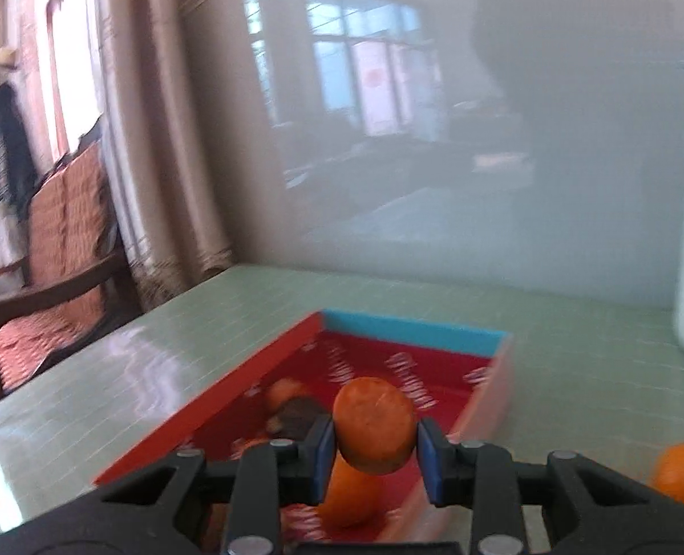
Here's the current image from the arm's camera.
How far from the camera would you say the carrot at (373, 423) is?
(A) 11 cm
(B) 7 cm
A
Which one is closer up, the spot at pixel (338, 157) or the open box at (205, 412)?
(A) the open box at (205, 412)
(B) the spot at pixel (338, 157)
A
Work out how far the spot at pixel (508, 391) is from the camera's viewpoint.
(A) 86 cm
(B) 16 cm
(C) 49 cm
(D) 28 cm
D
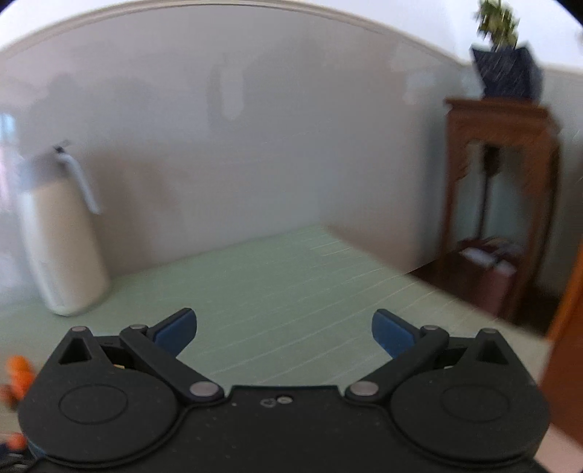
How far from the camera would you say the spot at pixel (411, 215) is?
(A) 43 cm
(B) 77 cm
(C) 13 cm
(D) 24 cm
B
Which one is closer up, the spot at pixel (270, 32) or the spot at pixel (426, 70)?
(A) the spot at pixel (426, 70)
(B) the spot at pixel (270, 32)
B
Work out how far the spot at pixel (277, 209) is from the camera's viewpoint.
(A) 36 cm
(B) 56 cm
B
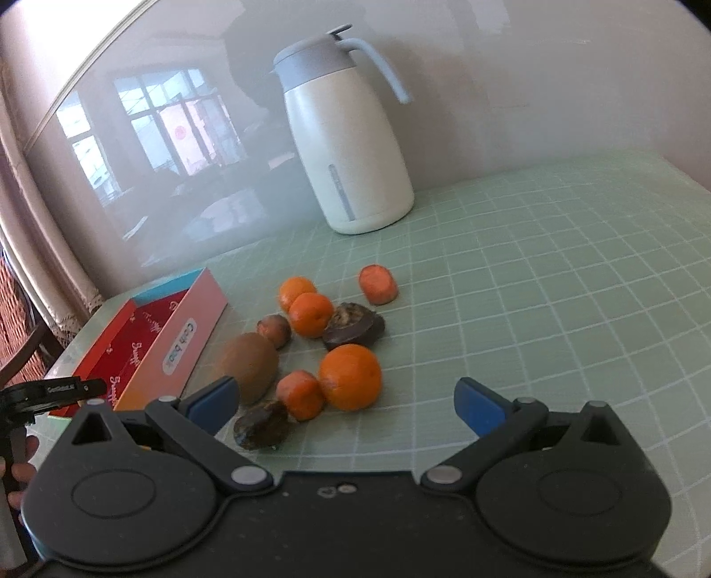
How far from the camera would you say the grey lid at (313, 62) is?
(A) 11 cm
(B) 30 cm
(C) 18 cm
B
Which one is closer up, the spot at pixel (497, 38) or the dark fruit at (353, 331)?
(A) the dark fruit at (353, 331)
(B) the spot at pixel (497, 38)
A
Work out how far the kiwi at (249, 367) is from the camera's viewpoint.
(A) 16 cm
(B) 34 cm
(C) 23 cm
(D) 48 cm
C
